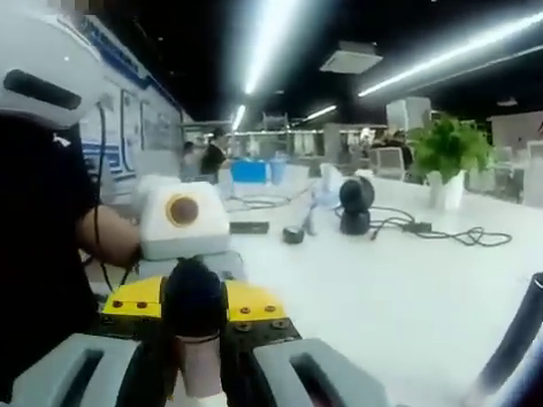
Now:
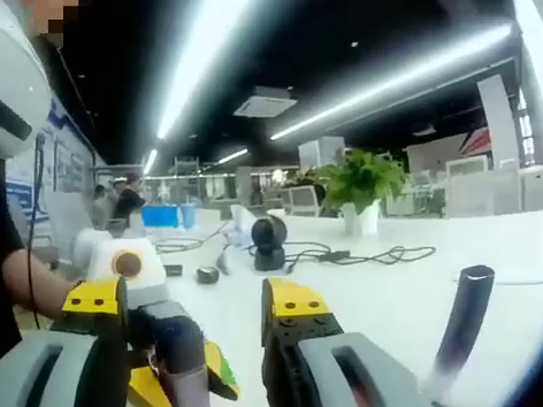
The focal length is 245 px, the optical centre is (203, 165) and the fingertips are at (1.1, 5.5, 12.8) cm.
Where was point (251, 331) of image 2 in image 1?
[328, 298]
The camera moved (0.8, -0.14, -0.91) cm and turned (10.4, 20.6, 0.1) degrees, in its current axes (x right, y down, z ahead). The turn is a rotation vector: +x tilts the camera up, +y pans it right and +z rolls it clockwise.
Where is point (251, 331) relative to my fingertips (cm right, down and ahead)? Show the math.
Same point in image 1: (328, 298)
Lens distortion: too large to triangulate
Estimated depth ≈ 28.0 cm
Right of the camera ≈ 6.7 cm
Down from the camera ≈ 23.4 cm
Offset = (right, down, depth) - fingertips = (6.7, 23.4, 28.0) - (1.1, 5.5, 12.8) = (5.6, 17.9, 15.2) cm
Between the fingers? no
